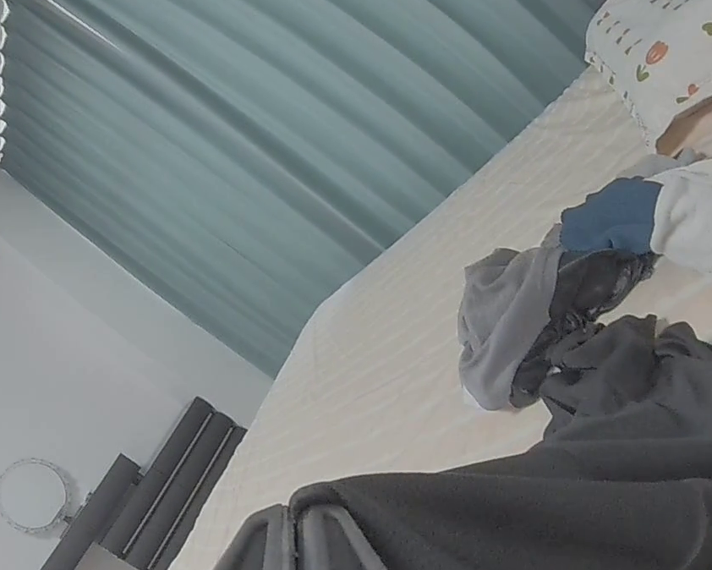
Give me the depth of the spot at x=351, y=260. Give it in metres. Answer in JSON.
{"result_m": 2.3}
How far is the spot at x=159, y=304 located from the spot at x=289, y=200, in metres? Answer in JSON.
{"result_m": 1.5}
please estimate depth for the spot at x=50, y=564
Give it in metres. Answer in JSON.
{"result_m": 1.9}
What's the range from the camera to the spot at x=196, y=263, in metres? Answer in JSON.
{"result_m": 2.7}
